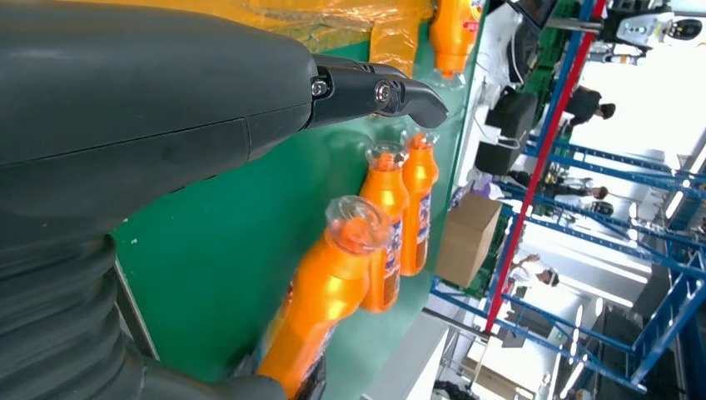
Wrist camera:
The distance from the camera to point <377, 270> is 546mm.
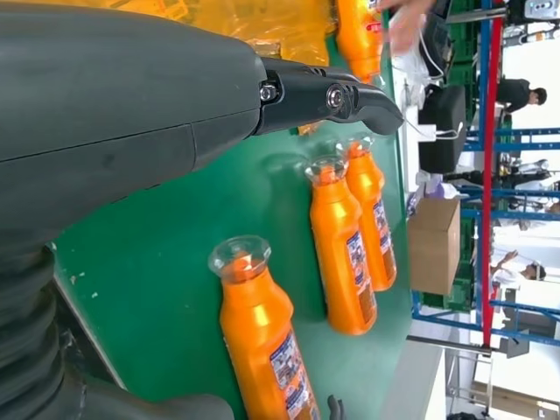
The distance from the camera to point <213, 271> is 384mm.
